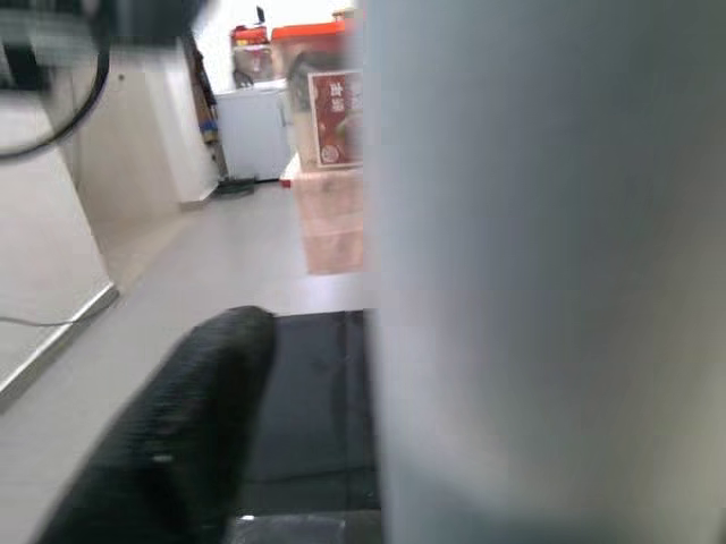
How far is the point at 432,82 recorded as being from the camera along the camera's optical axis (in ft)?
0.162

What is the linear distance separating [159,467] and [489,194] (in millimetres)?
54

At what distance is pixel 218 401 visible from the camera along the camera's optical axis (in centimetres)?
7.0

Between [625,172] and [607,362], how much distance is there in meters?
0.021

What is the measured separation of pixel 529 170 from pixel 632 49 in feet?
0.046

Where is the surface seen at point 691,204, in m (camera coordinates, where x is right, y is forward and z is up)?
(0.032, 0.044, 0.006)

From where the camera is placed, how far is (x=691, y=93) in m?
0.043

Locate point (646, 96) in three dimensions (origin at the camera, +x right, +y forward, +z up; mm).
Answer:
(27, 44, 16)

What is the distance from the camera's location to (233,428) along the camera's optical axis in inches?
2.87

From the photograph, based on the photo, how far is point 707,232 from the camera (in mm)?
46

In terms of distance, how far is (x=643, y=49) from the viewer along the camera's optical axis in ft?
0.140

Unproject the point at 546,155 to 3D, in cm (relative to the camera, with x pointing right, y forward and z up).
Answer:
(1.8, 4.6, 1.1)

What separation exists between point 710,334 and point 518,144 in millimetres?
31

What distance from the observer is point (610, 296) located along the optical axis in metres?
0.047

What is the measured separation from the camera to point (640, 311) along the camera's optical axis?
1.90 inches

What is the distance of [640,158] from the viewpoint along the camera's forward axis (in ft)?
0.145
